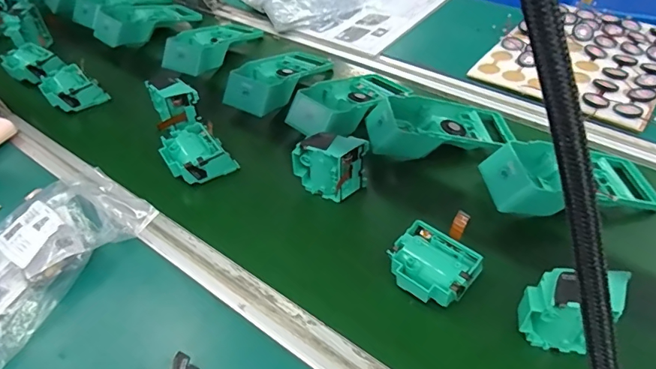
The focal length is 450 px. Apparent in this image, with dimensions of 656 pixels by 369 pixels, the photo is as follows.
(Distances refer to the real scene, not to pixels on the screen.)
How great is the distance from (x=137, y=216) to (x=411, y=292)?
0.315 meters

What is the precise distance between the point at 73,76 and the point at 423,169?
1.822 feet

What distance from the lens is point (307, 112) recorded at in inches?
23.56

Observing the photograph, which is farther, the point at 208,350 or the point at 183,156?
the point at 183,156

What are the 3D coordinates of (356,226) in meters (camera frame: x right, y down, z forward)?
(0.033, 0.048, 0.516)

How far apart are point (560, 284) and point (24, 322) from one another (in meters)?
0.489

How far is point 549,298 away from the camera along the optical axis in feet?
1.182

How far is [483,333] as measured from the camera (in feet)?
1.349

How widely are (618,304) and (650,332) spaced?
10.2 centimetres

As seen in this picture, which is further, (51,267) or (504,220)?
(504,220)

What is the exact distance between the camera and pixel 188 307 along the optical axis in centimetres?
44.0

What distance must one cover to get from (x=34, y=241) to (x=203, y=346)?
8.05 inches

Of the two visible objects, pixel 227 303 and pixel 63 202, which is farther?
pixel 63 202

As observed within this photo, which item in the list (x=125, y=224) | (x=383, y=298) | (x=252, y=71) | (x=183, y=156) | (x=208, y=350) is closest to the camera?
(x=208, y=350)

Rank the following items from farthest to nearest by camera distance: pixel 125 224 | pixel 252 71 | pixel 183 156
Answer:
1. pixel 252 71
2. pixel 183 156
3. pixel 125 224

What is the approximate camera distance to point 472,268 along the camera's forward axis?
0.419 meters

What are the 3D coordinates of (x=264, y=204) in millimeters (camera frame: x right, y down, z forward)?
(-78, 24, 556)

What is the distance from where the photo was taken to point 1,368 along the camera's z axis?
40.7 cm

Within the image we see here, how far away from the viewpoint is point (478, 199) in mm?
532

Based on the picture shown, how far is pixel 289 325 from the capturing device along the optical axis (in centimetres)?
42.2

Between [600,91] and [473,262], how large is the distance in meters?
0.391

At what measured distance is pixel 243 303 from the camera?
439 millimetres

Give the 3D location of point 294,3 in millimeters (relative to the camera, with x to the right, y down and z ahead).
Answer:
(-63, -340, 848)
